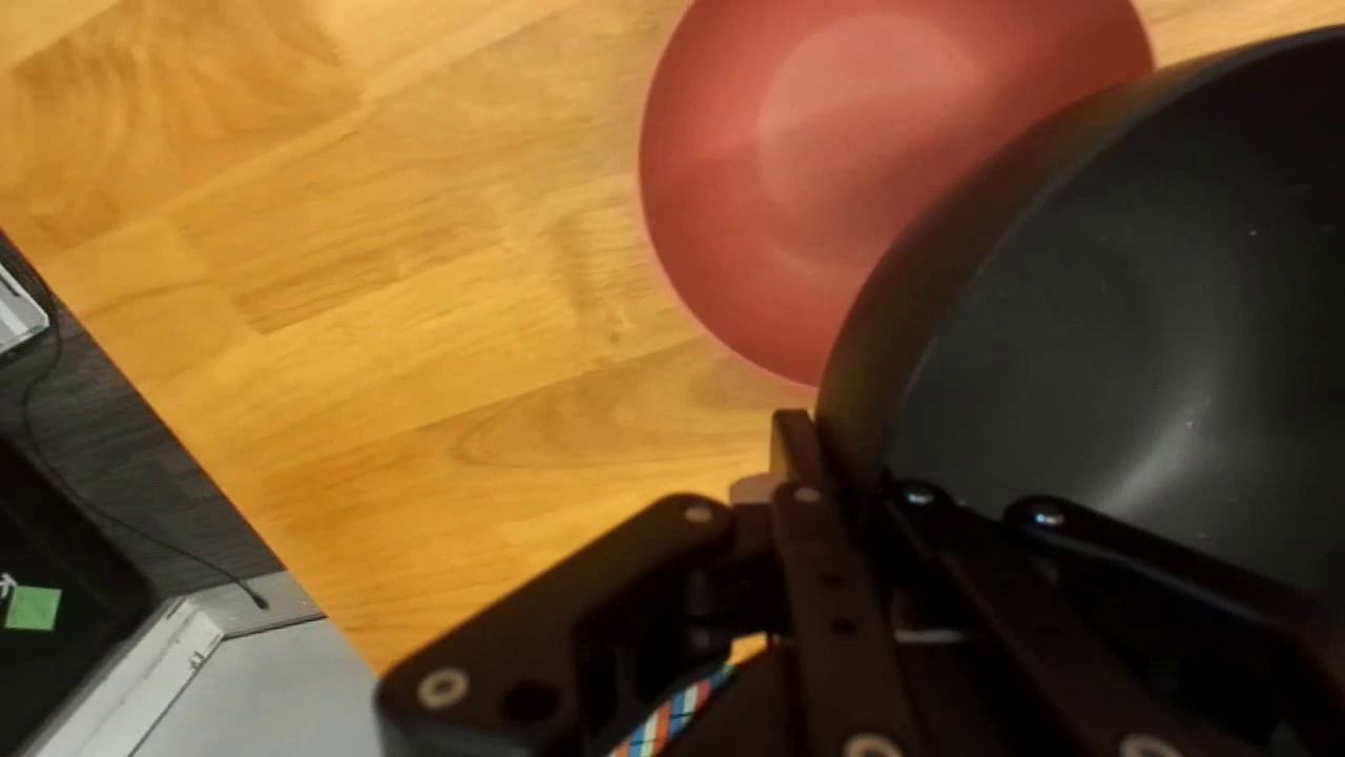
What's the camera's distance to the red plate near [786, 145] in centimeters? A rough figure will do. 32 centimeters.
